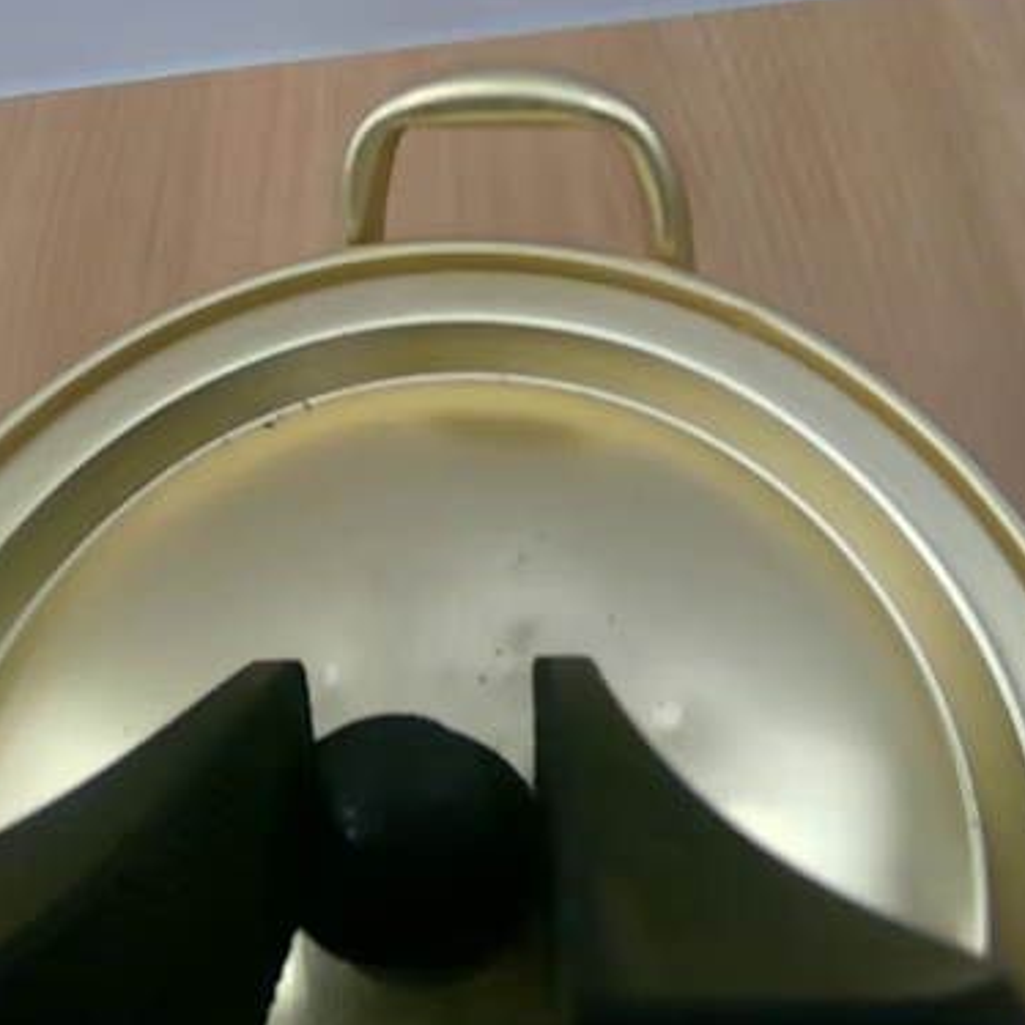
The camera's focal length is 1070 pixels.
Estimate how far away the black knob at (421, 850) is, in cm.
10.6
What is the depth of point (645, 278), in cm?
14.8
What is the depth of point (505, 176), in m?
0.254
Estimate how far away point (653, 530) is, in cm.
14.4
